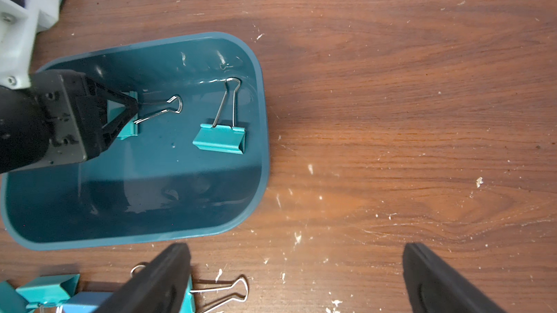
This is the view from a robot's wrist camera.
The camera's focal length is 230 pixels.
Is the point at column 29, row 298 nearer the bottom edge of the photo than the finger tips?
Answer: Yes
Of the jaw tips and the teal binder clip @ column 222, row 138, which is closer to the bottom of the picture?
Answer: The jaw tips
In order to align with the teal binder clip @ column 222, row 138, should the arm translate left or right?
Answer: Left
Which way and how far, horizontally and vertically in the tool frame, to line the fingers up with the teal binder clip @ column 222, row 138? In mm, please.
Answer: Left: 69 mm, down: 37 mm
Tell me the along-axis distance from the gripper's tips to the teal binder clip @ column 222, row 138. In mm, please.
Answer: Around 156 mm
